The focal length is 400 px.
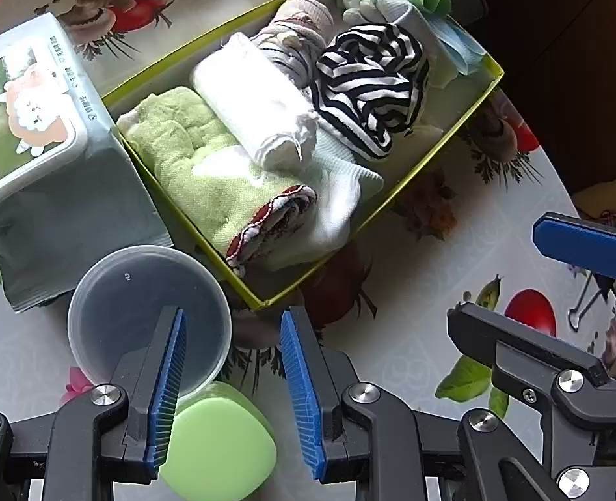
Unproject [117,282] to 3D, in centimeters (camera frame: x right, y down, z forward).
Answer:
(-8.0, 1.5, 15.5)

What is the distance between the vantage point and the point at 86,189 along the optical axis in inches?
6.57

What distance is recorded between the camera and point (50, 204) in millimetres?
158

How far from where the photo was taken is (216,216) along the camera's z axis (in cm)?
18.2

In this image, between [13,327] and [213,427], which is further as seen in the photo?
[13,327]

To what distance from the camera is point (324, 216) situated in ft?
0.653

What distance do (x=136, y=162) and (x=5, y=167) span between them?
7.1 cm

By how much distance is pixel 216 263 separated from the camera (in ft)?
0.658

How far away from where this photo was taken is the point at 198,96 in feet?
0.712

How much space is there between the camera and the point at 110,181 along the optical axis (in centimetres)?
17.2

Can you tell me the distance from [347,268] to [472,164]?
142 millimetres

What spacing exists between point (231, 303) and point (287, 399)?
6.5 centimetres

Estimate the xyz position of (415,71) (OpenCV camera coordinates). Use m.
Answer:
(0.080, -0.121, 0.254)

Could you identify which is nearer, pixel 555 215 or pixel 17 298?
pixel 555 215

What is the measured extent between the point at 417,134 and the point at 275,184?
12.9 cm

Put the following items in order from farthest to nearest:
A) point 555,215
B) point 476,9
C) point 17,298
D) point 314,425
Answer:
point 476,9, point 17,298, point 555,215, point 314,425

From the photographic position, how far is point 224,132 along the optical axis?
20.8 centimetres

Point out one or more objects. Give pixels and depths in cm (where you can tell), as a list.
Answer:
- black-and-white striped cloth (369, 92): 22.4 cm
- wipes pack (18, 118): 14.9 cm
- green towel (194, 164): 19.1 cm
- clear round tub (135, 307)
- green rounded case (226, 451): 15.1 cm
- shallow yellow-green box (402, 187)
